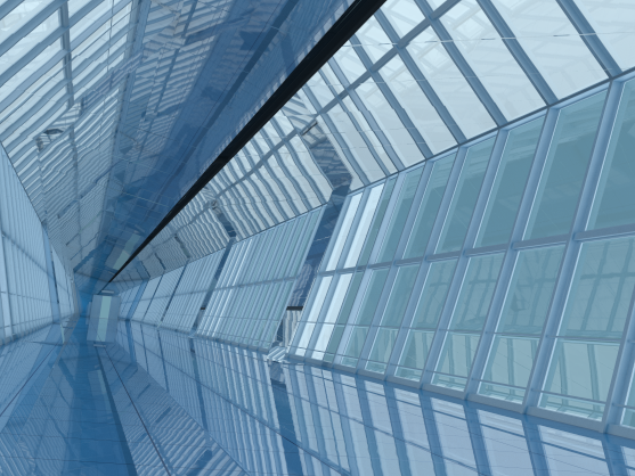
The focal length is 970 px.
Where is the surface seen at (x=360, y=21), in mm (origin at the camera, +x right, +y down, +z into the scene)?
(425, -2073, 9198)

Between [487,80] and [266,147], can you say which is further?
[266,147]

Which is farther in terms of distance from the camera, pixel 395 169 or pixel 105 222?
pixel 105 222

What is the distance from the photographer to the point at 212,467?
5778 mm

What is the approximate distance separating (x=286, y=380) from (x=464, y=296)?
20.2 metres

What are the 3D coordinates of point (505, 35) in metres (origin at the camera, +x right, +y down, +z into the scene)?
(2.03, -2.14, 10.21)

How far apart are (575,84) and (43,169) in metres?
17.3

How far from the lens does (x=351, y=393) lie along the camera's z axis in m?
13.8

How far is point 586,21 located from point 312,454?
5.55 metres

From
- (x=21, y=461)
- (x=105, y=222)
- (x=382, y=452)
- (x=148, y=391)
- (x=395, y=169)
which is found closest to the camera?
(x=21, y=461)

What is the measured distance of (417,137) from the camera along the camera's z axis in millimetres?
17564

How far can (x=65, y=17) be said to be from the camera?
1152cm

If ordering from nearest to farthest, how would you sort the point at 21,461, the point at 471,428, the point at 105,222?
the point at 21,461
the point at 471,428
the point at 105,222

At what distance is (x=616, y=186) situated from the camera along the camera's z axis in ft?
126

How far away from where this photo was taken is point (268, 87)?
12.1 m

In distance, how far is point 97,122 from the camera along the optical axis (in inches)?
700

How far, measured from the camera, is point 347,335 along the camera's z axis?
22773mm

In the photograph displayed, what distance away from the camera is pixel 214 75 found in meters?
12.3

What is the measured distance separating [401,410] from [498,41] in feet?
13.9

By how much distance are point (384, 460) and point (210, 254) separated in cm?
5309

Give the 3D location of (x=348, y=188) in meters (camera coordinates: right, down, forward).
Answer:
(0.74, -1.21, 23.63)

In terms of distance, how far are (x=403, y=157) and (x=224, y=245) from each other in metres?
30.8
